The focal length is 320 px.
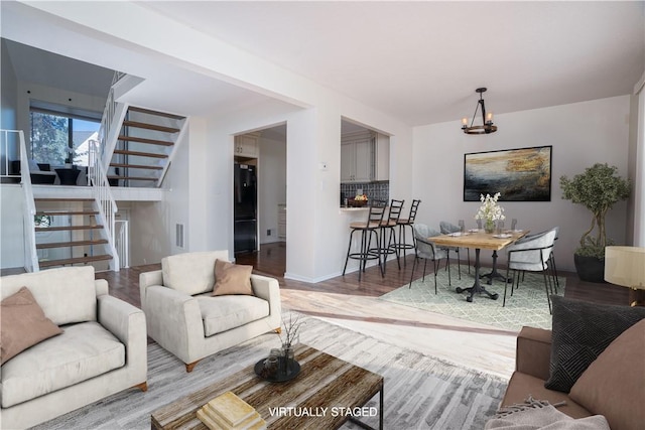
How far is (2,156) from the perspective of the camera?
5.89 m

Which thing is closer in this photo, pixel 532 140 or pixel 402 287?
pixel 402 287

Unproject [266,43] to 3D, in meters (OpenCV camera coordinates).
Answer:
(-0.57, -1.74, 3.25)

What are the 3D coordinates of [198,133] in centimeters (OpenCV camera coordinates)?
(-234, -153, 601)

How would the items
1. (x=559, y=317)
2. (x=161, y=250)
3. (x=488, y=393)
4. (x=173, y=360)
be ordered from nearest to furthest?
(x=559, y=317) → (x=488, y=393) → (x=173, y=360) → (x=161, y=250)

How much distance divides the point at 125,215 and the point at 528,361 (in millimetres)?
8308

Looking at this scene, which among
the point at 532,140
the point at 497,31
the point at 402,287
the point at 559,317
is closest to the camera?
the point at 559,317

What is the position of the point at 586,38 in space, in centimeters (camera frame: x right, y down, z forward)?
(252, -169, 306)

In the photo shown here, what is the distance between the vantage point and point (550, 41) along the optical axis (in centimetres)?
311

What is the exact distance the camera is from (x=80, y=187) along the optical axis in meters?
5.61

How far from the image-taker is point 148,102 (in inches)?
194

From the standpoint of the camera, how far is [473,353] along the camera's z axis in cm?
242

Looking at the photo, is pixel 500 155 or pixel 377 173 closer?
pixel 500 155

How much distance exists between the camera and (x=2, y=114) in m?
5.51

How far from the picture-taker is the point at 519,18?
8.96 ft

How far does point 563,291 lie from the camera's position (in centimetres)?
398

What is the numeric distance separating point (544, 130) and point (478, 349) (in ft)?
14.8

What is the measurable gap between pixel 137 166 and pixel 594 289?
298 inches

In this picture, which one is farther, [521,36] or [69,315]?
[521,36]

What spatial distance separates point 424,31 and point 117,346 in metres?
3.41

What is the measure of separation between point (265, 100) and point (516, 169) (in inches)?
174

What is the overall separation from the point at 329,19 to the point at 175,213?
4.76 m

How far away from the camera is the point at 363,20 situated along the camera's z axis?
9.14 feet
